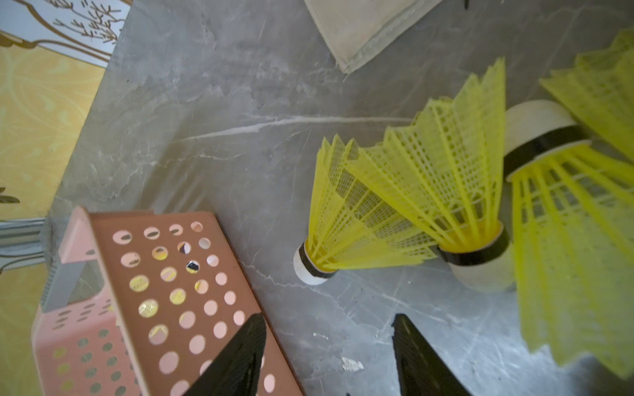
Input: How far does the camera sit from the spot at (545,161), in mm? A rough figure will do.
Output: about 77 mm
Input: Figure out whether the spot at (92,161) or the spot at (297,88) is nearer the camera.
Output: the spot at (297,88)
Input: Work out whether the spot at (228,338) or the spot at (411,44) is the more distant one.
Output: the spot at (228,338)
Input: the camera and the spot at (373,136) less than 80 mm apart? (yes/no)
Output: no
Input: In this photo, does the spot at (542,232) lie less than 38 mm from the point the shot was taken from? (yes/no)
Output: no
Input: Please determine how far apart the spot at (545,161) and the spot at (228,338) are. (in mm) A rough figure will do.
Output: about 181 mm
